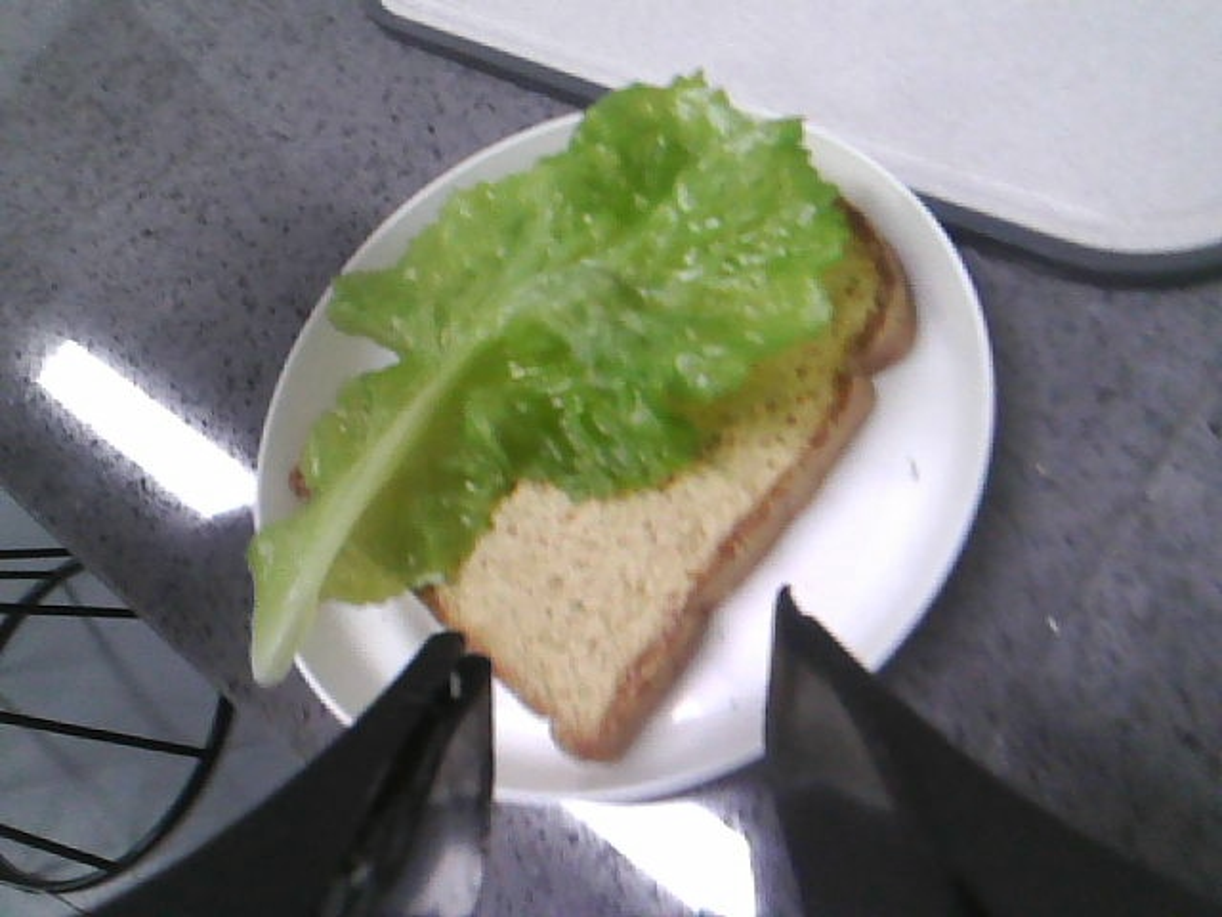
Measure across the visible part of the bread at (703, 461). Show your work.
Real span ≈ 13.0 cm
Opposite edges: (511, 686), (888, 247)
Apparent span = √((888 − 511)² + (686 − 247)²) = 579 px
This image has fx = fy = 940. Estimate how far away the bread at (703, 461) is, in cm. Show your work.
Distance = focal length × real span / apparent span = 940 × 13.0 / 579 = 21.1 cm
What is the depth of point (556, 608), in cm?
20.8
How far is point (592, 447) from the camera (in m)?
0.211
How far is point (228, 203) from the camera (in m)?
0.331
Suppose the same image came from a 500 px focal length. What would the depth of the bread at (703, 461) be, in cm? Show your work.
Distance = focal length × real span / apparent span = 500 × 13.0 / 579 = 11.2 cm
